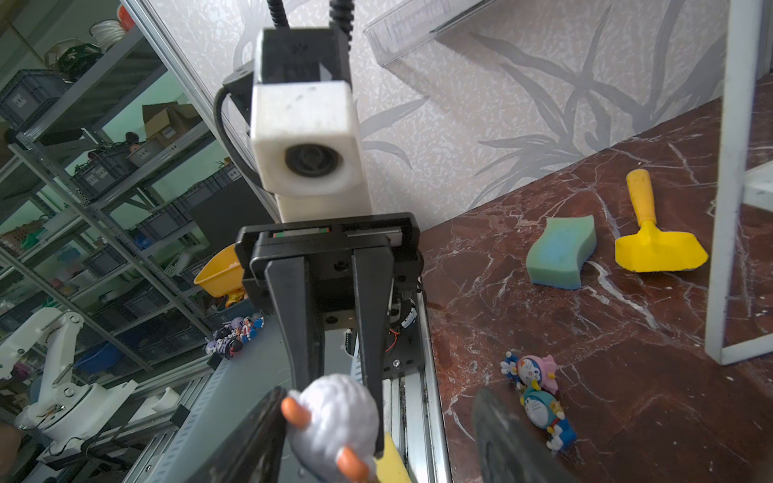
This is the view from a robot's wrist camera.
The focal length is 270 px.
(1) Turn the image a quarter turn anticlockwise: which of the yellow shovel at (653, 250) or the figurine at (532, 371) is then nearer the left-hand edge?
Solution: the yellow shovel
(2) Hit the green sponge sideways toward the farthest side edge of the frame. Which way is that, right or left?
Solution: left
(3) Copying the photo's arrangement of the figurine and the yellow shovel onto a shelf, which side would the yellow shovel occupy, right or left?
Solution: right
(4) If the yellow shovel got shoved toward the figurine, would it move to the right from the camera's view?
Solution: no
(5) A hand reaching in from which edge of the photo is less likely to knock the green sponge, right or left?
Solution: left
